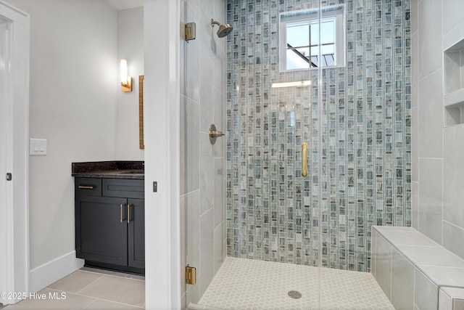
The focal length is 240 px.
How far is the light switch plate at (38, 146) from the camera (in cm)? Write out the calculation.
Edge pixels: (29, 146), (47, 146)
True size: about 12.8 cm
Apparent size = 47 - 29 = 18 px
Depth = focal length * true size / apparent size = 240 * 12.8 / 18 = 170.7 cm
